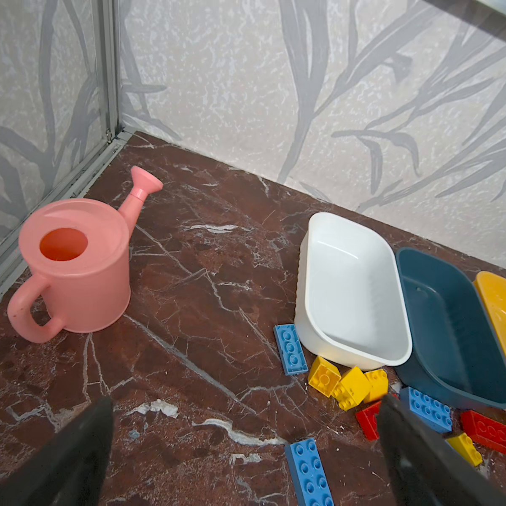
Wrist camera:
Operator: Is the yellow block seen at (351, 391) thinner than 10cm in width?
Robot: yep
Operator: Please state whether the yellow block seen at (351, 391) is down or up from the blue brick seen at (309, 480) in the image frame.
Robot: up
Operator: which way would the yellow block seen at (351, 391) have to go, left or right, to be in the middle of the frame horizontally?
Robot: left
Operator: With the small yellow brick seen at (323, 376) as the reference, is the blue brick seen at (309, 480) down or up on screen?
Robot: down
